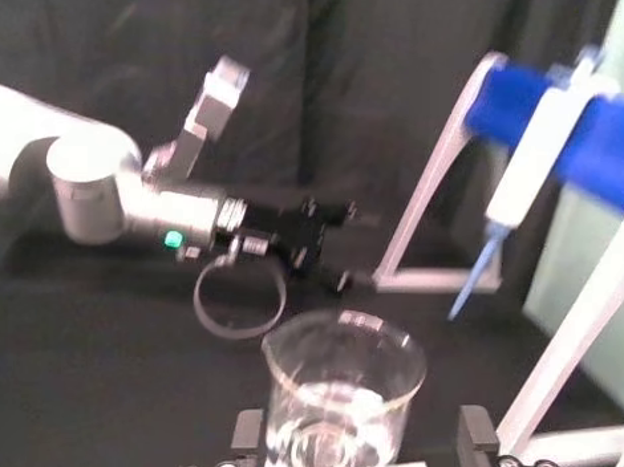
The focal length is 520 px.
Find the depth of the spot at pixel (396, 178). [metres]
approx. 0.977 metres
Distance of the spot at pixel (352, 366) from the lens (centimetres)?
approx. 35.2 centimetres
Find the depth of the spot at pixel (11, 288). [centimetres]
approx. 54.6 centimetres
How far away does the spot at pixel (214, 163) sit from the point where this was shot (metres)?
approx. 0.895 metres
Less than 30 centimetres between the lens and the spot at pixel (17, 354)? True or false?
false
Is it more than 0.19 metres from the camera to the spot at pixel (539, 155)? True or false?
true
